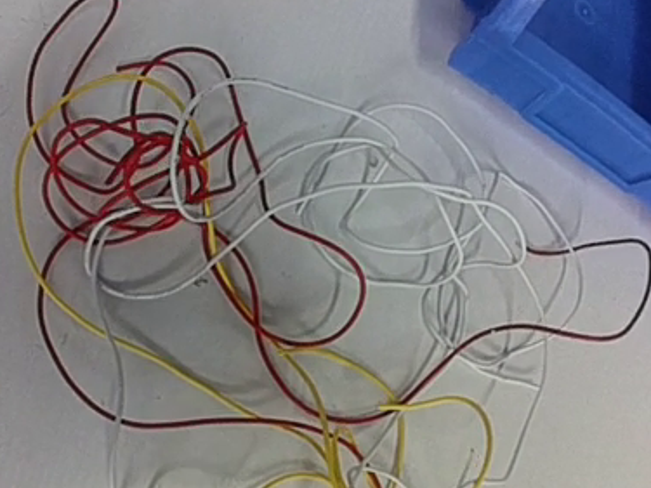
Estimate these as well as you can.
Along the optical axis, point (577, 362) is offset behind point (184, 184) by 0.053 metres.
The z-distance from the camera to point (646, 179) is 0.251 metres.
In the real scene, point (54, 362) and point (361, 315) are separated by 0.118 metres, point to point.
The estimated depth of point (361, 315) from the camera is 0.234 metres.
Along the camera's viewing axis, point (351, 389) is 0.227 metres out.
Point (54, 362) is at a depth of 0.182 metres.
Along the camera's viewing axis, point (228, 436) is 0.207 metres out.
